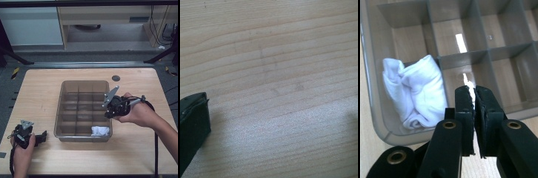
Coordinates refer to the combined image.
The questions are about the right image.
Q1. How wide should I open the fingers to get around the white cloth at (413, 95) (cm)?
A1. 5.7 centimetres.

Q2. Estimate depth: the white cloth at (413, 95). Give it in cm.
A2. 18.1 centimetres.

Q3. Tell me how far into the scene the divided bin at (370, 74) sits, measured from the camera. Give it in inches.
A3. 5.7 inches.

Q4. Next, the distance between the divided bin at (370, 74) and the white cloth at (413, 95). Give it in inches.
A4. 2.0 inches.

